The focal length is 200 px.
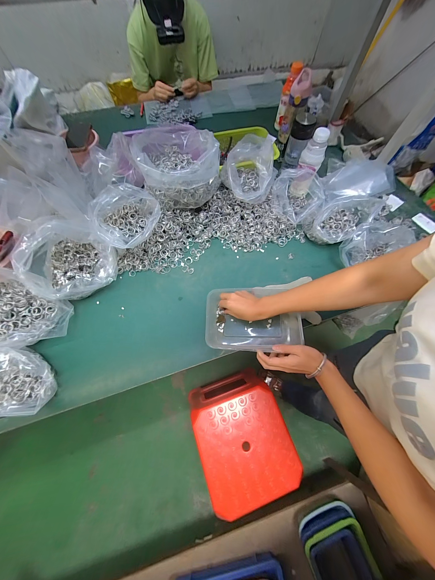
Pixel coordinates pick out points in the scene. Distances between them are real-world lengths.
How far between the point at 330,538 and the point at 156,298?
3.070 ft

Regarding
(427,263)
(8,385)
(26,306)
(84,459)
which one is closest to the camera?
(427,263)

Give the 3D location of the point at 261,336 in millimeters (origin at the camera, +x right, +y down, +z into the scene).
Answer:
(111, 115, 494)

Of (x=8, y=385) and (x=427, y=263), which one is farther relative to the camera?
(x=8, y=385)

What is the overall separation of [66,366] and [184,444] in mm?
818

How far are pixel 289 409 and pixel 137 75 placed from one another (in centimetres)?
191.1

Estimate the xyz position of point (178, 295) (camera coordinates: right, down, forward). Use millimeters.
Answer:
(-109, 16, 560)

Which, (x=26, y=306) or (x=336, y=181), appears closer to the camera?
(x=26, y=306)

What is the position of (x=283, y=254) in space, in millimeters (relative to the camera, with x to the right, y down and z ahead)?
(203, -108, 610)

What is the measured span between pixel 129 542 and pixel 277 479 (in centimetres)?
79.5

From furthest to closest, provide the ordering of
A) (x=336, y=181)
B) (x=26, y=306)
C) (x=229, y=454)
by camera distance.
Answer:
(x=336, y=181) > (x=229, y=454) > (x=26, y=306)

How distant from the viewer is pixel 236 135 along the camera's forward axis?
0.785 metres

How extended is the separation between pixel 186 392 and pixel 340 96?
5.047 ft

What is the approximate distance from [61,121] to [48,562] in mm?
1803

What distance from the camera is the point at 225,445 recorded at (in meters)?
0.615

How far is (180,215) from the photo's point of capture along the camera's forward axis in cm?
57.8

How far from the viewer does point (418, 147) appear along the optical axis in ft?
5.110

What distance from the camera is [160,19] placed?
0.741 metres

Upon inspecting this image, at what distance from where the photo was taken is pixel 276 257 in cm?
60.7

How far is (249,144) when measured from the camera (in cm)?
53.2

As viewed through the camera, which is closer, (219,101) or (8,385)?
(8,385)

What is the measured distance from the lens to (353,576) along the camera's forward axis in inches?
24.81

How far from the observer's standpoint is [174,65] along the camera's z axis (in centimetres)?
104.1
